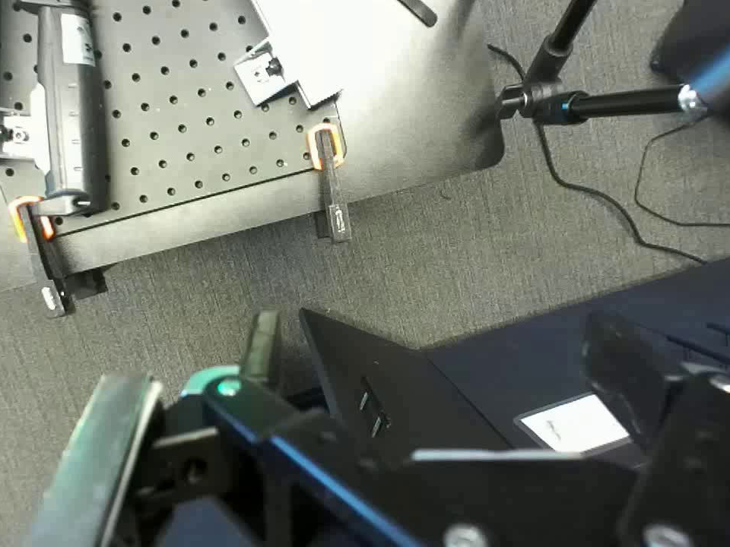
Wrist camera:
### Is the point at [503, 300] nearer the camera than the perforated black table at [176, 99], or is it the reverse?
the perforated black table at [176, 99]

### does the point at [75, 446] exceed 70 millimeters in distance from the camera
yes

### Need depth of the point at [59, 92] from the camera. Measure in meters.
0.44 meters

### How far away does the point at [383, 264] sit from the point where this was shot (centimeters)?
138 centimeters

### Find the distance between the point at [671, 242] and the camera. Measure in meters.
1.51 meters

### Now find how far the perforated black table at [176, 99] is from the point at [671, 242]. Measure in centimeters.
141 centimeters

